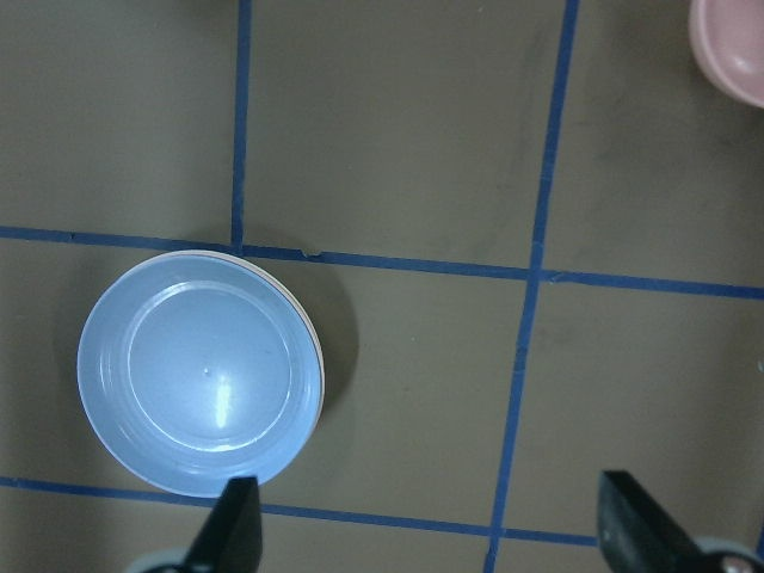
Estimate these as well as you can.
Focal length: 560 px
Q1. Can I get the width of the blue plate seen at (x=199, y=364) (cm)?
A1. 20.3 centimeters

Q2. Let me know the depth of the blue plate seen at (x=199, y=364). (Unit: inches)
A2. 19.1 inches

